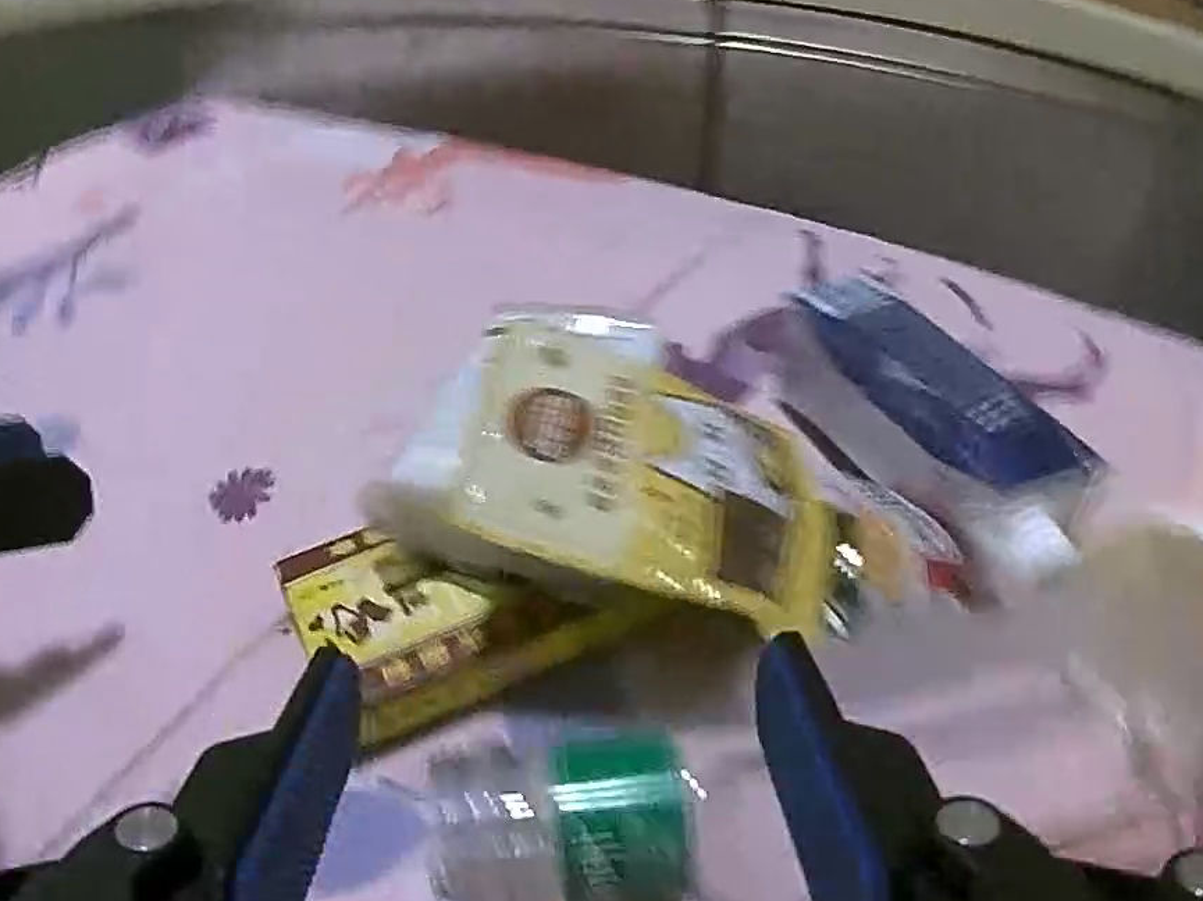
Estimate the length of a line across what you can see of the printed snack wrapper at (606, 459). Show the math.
Physical span ≈ 11.7 cm
Opposite edges: (431, 416), (835, 517)
Span in the image = √((835 - 431)² + (517 - 416)²) = 416 px
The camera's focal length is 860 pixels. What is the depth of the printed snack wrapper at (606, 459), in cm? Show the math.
Distance from the camera = focal length · physical span / span in the image = 860 · 11.7 / 416 = 24.2 cm
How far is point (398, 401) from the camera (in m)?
0.348
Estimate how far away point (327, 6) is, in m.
0.604
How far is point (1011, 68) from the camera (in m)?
0.522
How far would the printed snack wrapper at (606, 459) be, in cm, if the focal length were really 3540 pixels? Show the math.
Distance from the camera = focal length · physical span / span in the image = 3540 · 11.7 / 416 = 99.6 cm
